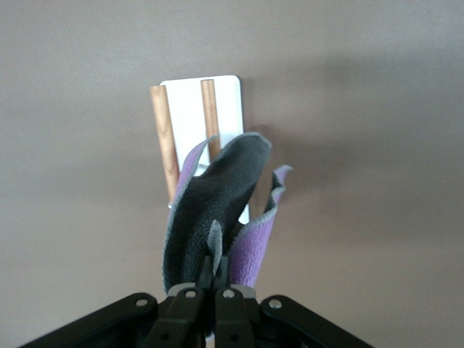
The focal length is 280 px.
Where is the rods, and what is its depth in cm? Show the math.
Pixel: (164, 134)
Opposite edges: (157, 85), (174, 190)
Size in the image = sqrt((174 - 157)^2 + (190 - 85)^2) = 106 px
Physical size: about 10.2 cm
Depth = focal length * physical size / size in the image = 280 * 10.2 / 106 = 26.9 cm
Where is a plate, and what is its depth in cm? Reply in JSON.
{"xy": [228, 101], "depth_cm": 36.7}
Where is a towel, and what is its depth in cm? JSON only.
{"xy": [217, 196], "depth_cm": 19.0}
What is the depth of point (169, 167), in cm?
27.6
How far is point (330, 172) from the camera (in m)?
0.40
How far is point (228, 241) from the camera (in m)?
0.17
